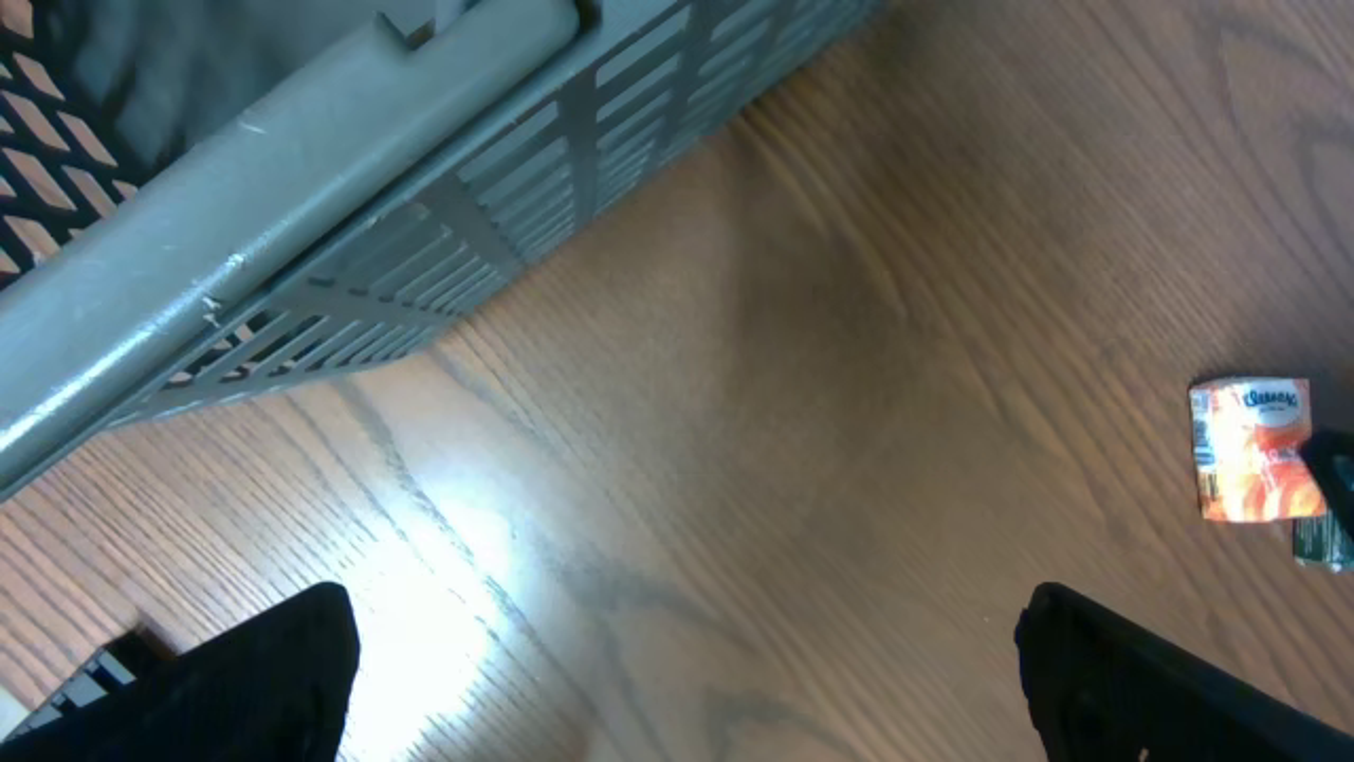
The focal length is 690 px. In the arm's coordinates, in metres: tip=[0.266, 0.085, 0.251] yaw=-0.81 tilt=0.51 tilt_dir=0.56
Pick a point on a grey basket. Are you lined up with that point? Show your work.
Grey basket: at (369, 200)
Going straight down, the gripper lands at: (623, 470)
Gap right in the picture: about -0.053 m
Gap up in the picture: about 0.067 m
Picture right, in the arm's axes = (cos(yaw), sin(yaw)) = (cos(-0.81), sin(-0.81)) = (0.689, -0.724)
Picture up, in the arm's axes = (-sin(yaw), cos(yaw)) = (0.724, 0.689)
Move = gap right * picture right + gap up * picture up = -0.053 * (0.689, -0.724) + 0.067 * (0.724, 0.689) = (0.012, 0.085) m
Target = tip + move = (0.266, 0.085) + (0.012, 0.085) = (0.278, 0.170) m
Distance to move = sqrt(0.012^2 + 0.085^2) = 0.086 m
Lined up (within 0.02 m)? 0.086 >= 0.02, so no
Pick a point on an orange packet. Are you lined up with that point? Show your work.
Orange packet: at (1253, 411)
Going straight down, the gripper lands at: (623, 470)
Gap right in the picture: about 0.326 m
Gap up in the picture: about 0.033 m
Picture right, in the arm's axes = (cos(yaw), sin(yaw)) = (cos(-0.81), sin(-0.81)) = (0.689, -0.724)
Picture up, in the arm's axes = (-sin(yaw), cos(yaw)) = (0.724, 0.689)
Move = gap right * picture right + gap up * picture up = 0.326 * (0.689, -0.724) + 0.033 * (0.724, 0.689) = (0.249, -0.213) m
Target = tip + move = (0.266, 0.085) + (0.249, -0.213) = (0.515, -0.128) m
Distance to move = sqrt(0.249^2 + (-0.213)^2) = 0.328 m
Lined up (within 0.02 m)? 0.328 >= 0.02, so no
